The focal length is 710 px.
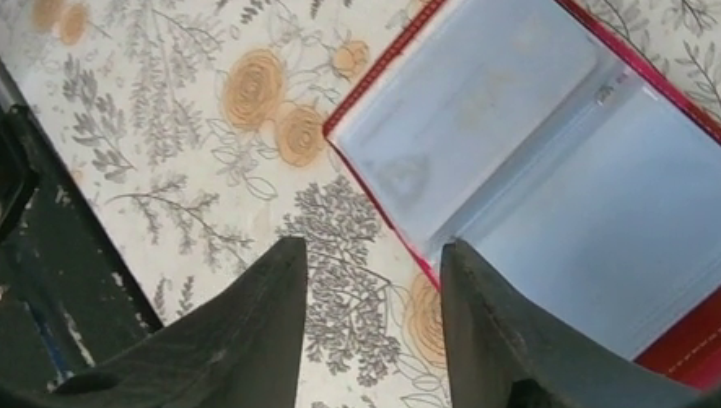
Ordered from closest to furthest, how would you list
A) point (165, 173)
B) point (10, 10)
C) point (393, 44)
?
point (393, 44), point (165, 173), point (10, 10)

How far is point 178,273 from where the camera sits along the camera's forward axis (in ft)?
1.112

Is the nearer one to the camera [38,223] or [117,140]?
[117,140]

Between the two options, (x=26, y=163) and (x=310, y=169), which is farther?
(x=26, y=163)

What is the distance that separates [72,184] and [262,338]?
1.164 ft

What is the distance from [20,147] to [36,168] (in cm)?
2.3

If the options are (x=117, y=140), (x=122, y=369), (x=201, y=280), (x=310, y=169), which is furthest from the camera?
(x=117, y=140)

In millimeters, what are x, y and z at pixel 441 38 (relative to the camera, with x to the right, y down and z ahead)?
(30, -62, 259)

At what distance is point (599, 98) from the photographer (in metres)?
0.221

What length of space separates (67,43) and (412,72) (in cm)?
27.0

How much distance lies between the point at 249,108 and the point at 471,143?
0.126m

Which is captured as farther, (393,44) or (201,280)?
(201,280)

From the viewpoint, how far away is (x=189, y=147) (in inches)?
13.79

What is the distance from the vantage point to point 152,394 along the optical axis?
7.1 cm

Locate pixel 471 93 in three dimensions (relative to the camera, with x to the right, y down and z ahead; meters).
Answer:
(0.039, -0.039, 0.247)

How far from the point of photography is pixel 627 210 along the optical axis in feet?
0.698

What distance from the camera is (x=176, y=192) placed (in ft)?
1.148

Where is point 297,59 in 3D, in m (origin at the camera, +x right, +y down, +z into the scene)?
(-0.029, -0.066, 0.316)

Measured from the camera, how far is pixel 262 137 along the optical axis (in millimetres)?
320

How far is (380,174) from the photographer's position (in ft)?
0.870

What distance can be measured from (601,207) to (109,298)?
255mm

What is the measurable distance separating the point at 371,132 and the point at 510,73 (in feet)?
0.195

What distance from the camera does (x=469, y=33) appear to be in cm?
25.2
